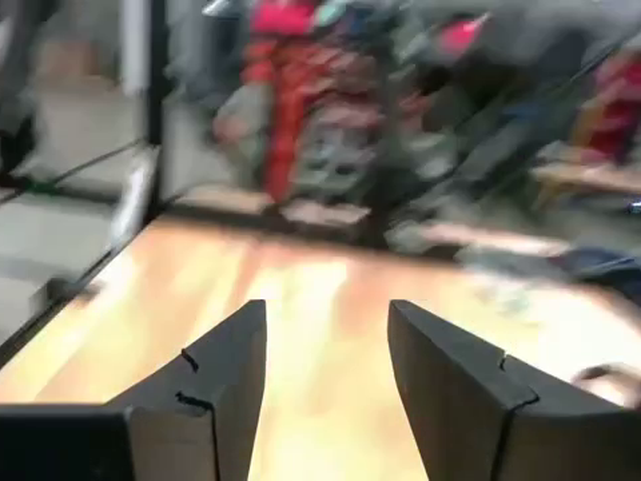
What's the distance to the spot at pixel [167, 100] from the camera position?
Options: 0.596 meters | 0.261 meters | 0.173 meters | 0.395 meters
0.596 meters
I'm wondering how far the spot at pixel [132, 205] is from the spot at pixel [58, 353].
Options: 0.089 meters | 0.269 meters | 0.467 meters | 0.155 meters
0.269 meters
Is the spot at pixel [132, 205] farther from the camera than the spot at pixel [258, 156], or is it the other way around?
Options: the spot at pixel [258, 156] | the spot at pixel [132, 205]
the spot at pixel [258, 156]
